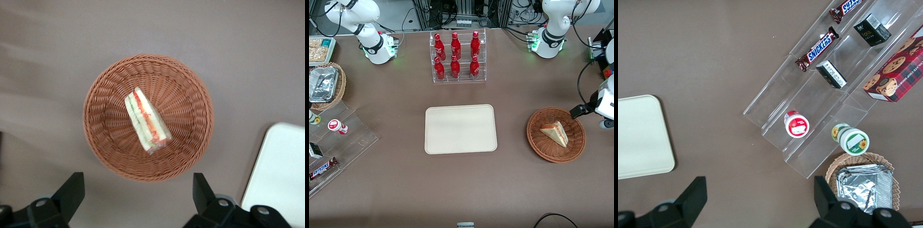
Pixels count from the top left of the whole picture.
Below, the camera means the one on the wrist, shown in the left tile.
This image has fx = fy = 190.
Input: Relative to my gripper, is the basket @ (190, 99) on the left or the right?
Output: Right!
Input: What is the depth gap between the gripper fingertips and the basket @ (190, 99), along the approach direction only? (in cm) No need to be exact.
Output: Something like 29 cm.
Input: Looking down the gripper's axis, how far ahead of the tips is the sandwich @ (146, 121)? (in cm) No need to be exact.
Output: That'd be 21 cm.
